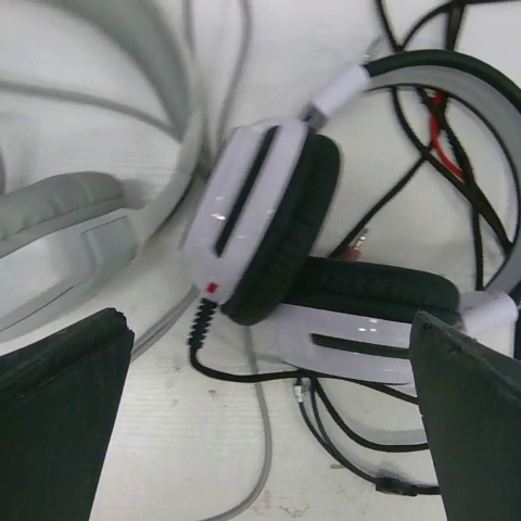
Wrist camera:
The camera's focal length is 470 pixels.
> are the fingers sitting to the left of the ear cup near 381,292?
yes
> Is the Euclidean distance from the gripper fingertips to the ear cushion near 282,252 greater than 9 centimeters?
no
